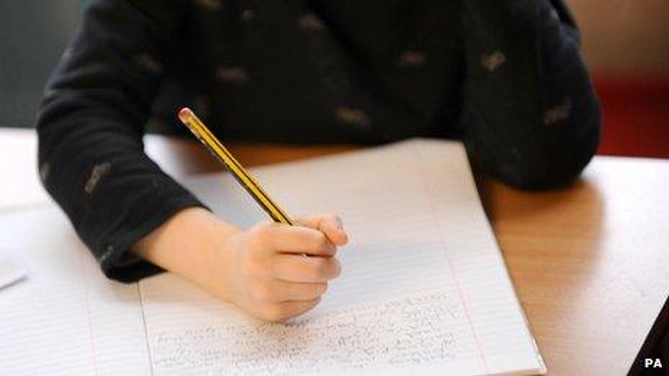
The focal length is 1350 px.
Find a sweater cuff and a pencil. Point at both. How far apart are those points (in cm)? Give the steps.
Sweater cuff: at (126, 239), depth ≈ 84.7 cm
Pencil: at (232, 166), depth ≈ 74.9 cm
Offset across the image ≈ 8.7 cm
Depth offset = 84.7 - 74.9 = 9.8 cm
Straight-line distance = sqrt(offset across the image^2 + depth offset^2) = sqrt(8.7^2 + 9.8^2) = 13.1 cm
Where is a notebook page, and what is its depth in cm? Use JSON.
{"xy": [382, 280], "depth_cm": 82.6}
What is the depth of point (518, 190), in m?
0.914
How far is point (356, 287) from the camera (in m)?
0.823
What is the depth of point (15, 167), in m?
0.978
